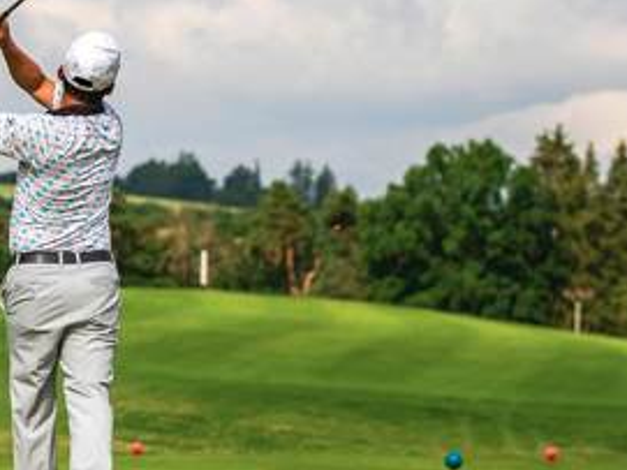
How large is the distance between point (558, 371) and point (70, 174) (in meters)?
45.5

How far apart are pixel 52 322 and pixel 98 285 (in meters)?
0.31

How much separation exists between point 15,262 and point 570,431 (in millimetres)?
34538

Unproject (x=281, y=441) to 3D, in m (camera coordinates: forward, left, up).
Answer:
(37.35, 0.76, -4.76)

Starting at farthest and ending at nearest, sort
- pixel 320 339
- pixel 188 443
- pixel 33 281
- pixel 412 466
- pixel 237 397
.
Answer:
pixel 320 339
pixel 237 397
pixel 188 443
pixel 412 466
pixel 33 281

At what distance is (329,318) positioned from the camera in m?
61.8

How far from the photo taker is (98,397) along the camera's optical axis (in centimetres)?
840

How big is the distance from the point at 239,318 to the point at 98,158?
171ft

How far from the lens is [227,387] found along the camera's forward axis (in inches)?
1791

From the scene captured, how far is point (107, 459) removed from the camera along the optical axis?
8255mm

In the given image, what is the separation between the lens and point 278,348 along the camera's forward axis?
54412 mm

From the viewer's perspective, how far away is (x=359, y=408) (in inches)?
1678

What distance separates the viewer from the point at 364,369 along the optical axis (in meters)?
51.6

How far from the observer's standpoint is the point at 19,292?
8.27 m

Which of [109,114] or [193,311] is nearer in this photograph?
[109,114]

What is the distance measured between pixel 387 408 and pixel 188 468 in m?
21.0

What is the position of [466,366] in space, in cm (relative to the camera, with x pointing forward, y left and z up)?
(5294, -490, -426)

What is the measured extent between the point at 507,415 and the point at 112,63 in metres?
36.4

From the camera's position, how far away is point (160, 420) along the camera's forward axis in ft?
129

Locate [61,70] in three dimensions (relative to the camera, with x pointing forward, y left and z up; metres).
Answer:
(8.42, 1.34, 0.87)

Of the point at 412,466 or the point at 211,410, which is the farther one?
the point at 211,410

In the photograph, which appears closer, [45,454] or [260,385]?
[45,454]

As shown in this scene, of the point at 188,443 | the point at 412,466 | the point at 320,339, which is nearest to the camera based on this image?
the point at 412,466
